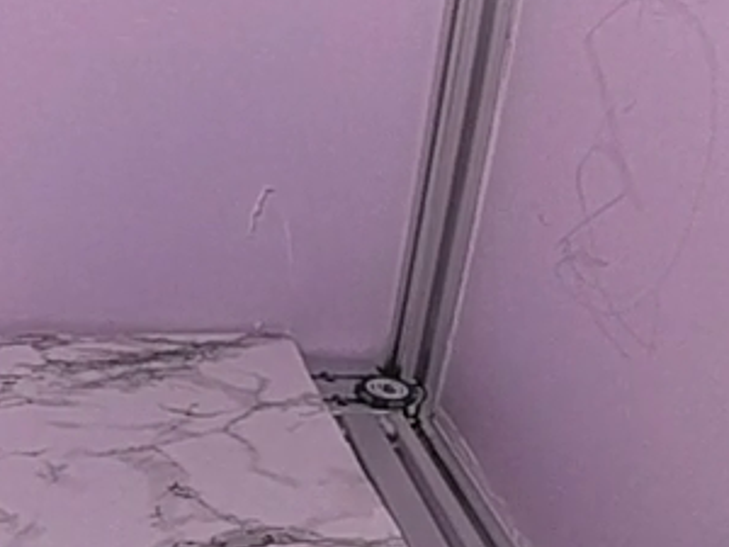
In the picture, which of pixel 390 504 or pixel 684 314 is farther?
pixel 390 504

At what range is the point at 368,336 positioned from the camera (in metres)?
0.550

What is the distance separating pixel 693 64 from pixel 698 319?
10.1 cm

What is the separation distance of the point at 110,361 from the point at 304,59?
0.207 meters

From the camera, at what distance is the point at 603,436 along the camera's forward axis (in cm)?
36.5

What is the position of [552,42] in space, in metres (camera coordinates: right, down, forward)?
(0.098, -0.121, 0.421)

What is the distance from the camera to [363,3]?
0.474 m

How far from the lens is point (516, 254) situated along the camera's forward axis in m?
0.454

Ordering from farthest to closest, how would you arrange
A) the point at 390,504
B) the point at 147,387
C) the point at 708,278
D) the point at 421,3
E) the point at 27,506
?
the point at 421,3 > the point at 147,387 > the point at 390,504 > the point at 27,506 > the point at 708,278

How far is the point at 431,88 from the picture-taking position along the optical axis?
1.658ft

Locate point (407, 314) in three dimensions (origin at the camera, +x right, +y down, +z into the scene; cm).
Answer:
(2.7, 2.6, 53.6)

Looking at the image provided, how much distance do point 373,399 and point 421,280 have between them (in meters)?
0.082

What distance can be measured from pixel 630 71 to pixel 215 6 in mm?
230

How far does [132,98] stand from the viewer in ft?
1.501

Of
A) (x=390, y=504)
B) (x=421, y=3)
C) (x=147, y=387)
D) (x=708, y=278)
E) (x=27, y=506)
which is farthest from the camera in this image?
(x=421, y=3)

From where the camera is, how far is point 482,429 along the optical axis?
1.549 ft

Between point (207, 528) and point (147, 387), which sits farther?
point (147, 387)

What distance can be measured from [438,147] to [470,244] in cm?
6.2

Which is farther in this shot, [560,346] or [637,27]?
[560,346]

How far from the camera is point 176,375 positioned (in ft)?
1.512

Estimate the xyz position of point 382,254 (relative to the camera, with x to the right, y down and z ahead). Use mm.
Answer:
(12, -12, 539)

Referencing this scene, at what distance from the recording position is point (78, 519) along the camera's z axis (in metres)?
0.328

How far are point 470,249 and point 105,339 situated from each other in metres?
0.228
